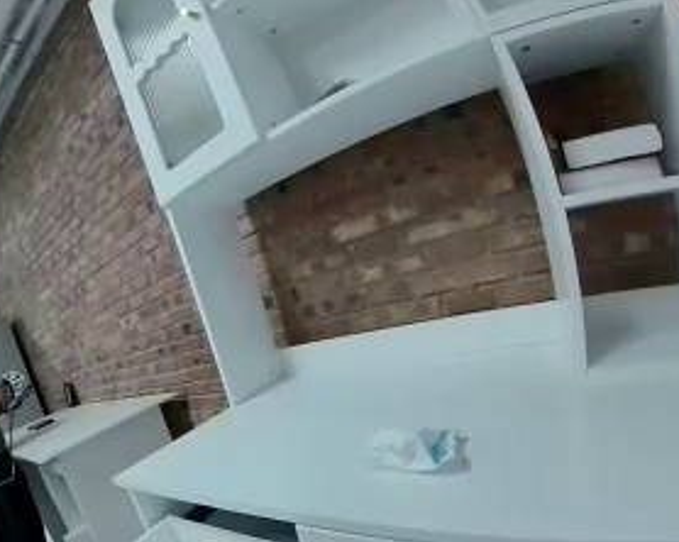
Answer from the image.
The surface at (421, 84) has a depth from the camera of 68.8 cm.
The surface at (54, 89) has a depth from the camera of 144.1 cm.
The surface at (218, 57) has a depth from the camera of 70.7 cm.
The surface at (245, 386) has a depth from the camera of 86.7 cm.
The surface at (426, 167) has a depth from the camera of 91.4 cm.
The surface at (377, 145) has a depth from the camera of 95.1 cm.
